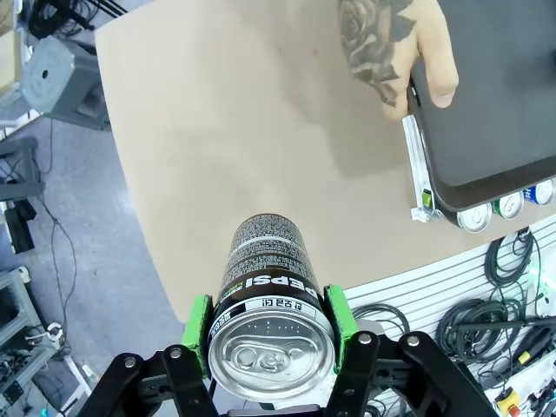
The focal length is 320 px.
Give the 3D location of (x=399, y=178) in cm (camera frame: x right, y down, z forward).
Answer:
(20.8, -5.7, 50.7)

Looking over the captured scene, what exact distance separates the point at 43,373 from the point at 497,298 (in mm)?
2956

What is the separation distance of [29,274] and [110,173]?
3.294 ft

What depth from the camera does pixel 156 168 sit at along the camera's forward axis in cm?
51.5

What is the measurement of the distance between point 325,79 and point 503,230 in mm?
461

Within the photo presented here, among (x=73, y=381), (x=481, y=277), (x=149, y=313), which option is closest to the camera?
(x=481, y=277)

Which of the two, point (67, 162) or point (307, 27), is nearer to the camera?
point (307, 27)

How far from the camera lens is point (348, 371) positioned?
9.6 centimetres

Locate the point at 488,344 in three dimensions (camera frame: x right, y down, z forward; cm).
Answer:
(63.1, 39.4, 72.9)

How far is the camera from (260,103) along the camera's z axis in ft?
1.594

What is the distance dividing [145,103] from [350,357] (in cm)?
51.9

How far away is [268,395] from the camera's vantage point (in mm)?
125

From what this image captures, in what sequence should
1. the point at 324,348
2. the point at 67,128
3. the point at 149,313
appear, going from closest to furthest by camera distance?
the point at 324,348, the point at 67,128, the point at 149,313

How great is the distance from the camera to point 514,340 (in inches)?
29.39

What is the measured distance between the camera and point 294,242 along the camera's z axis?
7.59 inches

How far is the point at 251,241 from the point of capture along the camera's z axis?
0.632 feet

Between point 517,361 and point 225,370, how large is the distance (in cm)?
112.4

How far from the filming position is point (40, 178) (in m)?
1.441

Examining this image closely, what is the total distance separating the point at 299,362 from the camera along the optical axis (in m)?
0.122

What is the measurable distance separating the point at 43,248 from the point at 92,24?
1325 millimetres

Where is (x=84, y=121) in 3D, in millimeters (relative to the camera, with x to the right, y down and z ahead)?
(-819, -387, 1133)

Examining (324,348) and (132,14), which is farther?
(132,14)
